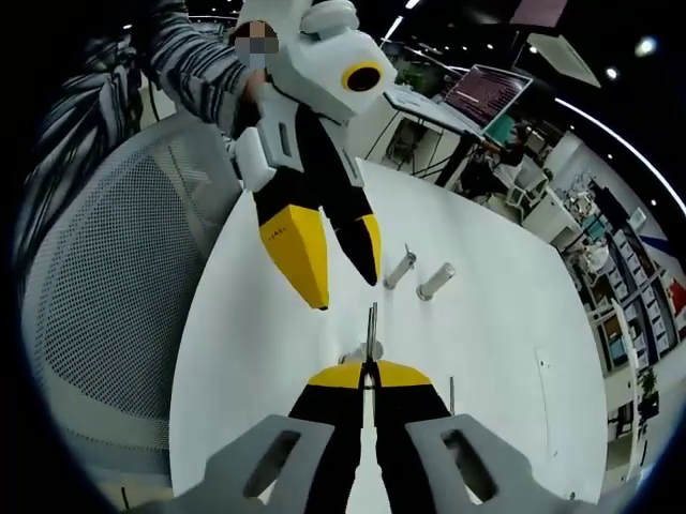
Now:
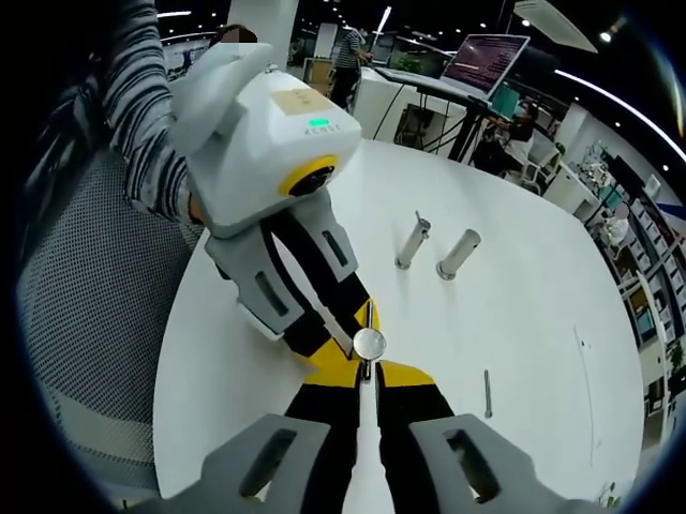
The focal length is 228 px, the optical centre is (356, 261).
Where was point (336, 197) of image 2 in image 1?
hidden
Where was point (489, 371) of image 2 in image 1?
[453, 380]
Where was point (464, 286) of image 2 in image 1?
[441, 307]
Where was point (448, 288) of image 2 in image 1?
[426, 308]
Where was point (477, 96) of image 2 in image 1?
[472, 131]
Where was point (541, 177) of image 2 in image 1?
[526, 200]
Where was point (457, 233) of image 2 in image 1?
[437, 262]
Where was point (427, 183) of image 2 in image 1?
[415, 210]
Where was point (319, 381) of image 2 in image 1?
on the gripper
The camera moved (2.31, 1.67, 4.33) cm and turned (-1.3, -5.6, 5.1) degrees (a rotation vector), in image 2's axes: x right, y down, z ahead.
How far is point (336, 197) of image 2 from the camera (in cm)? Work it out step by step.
Match in image 1: hidden, so can't triangulate
Depth ≈ 30.2 cm
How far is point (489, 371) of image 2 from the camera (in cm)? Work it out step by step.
Match in image 1: (453, 380)
Lens distortion: too large to triangulate
Depth ≈ 18.8 cm
